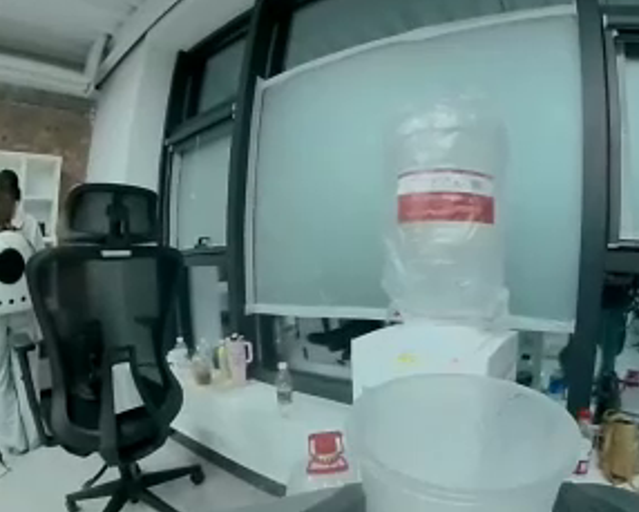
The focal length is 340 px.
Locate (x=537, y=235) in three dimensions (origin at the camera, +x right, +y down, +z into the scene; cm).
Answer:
(69.6, -9.2, 96.0)

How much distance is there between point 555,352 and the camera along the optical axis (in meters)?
1.01

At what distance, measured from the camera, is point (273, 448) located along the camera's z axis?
132.0cm

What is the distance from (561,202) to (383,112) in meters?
0.83

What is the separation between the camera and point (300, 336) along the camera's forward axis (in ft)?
5.90

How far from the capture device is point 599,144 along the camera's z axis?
784 mm

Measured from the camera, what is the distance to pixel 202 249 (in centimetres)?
217.8

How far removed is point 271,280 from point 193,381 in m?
0.71

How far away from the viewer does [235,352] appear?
1739mm

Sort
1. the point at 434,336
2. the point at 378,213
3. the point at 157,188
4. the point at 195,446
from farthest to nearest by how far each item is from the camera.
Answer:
1. the point at 157,188
2. the point at 195,446
3. the point at 378,213
4. the point at 434,336

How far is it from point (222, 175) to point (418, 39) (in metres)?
1.32

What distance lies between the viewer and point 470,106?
0.60 m

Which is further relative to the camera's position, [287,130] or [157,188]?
[157,188]

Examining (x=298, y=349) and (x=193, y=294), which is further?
(x=193, y=294)

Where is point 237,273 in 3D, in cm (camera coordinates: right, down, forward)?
(-42.5, 8.7, 187.7)

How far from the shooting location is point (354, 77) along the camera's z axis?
5.050 ft

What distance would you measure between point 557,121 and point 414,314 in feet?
2.89

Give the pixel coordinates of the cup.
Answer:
(454, 504)
